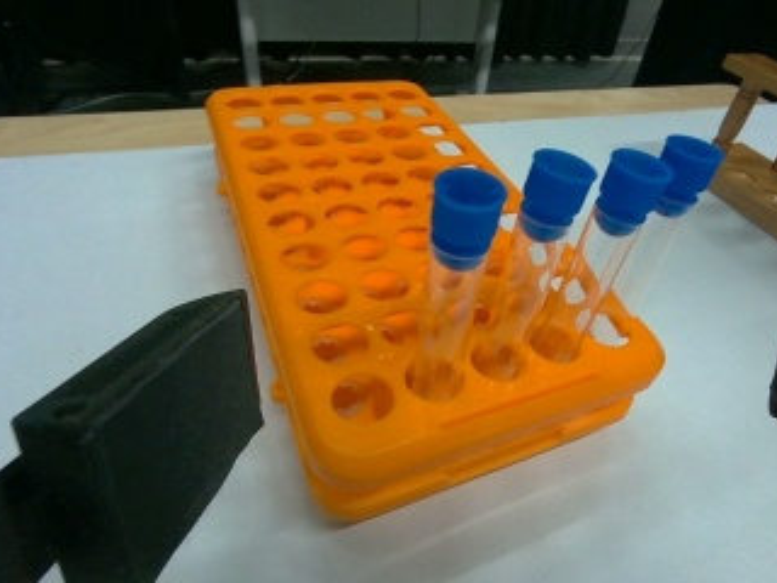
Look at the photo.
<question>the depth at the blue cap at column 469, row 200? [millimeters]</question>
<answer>I'd estimate 118 millimeters.</answer>
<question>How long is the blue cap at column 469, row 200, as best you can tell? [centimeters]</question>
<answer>It's 2.3 centimeters long.</answer>
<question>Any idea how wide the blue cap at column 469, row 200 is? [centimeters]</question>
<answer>Around 1.4 centimeters across.</answer>
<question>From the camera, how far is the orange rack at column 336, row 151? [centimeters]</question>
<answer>Looks like 25.4 centimeters.</answer>
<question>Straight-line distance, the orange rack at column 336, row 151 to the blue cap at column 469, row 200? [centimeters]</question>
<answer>Looks like 15.7 centimeters.</answer>
